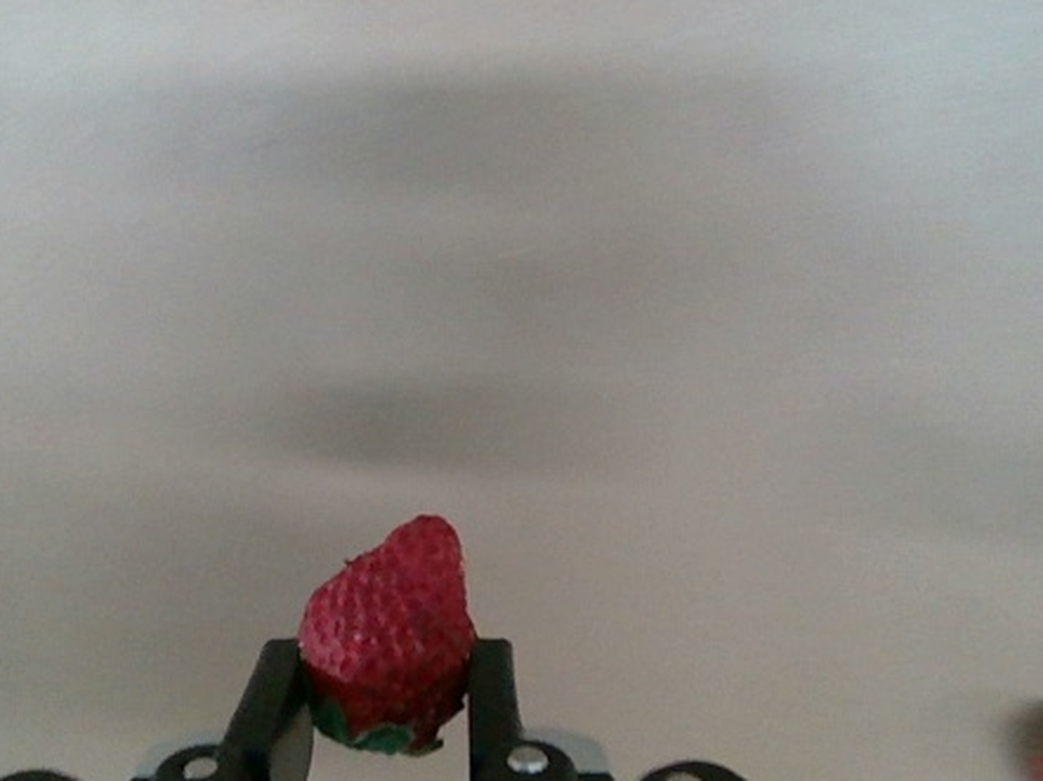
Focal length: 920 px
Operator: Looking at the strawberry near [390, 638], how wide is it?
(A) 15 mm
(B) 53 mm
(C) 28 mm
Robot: (C) 28 mm
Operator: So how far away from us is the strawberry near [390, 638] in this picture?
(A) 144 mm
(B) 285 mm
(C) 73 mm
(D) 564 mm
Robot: (A) 144 mm
